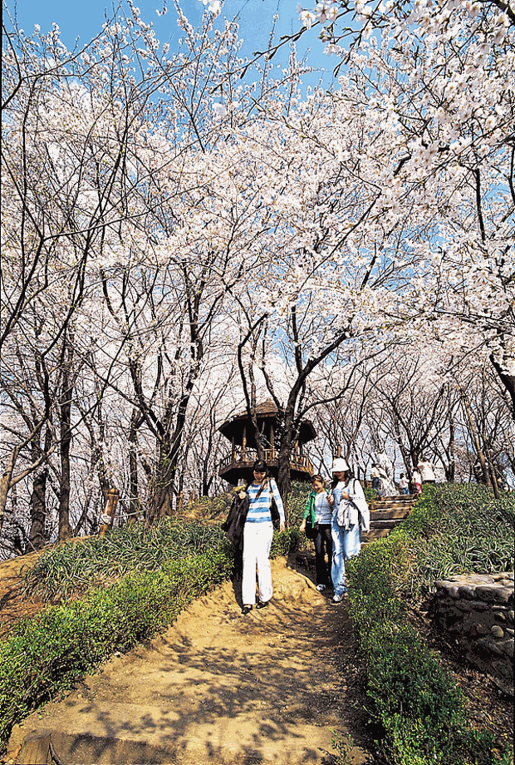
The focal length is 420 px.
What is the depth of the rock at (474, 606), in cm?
415.6
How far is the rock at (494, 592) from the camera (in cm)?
403.9
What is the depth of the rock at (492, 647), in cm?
386.5
